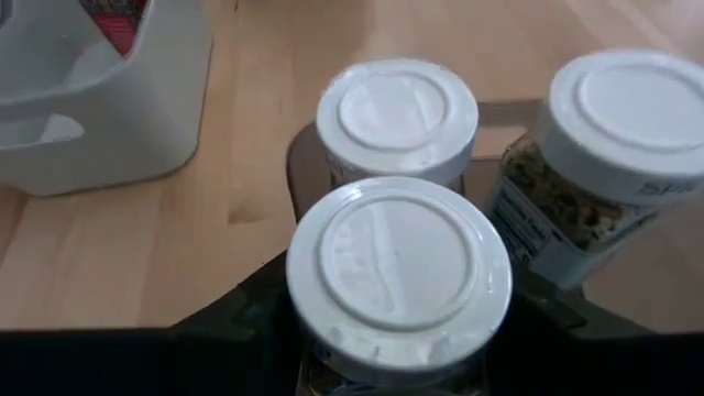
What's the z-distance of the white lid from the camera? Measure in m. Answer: Looks like 0.070 meters.
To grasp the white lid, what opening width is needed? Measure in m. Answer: Approximately 0.042 meters.
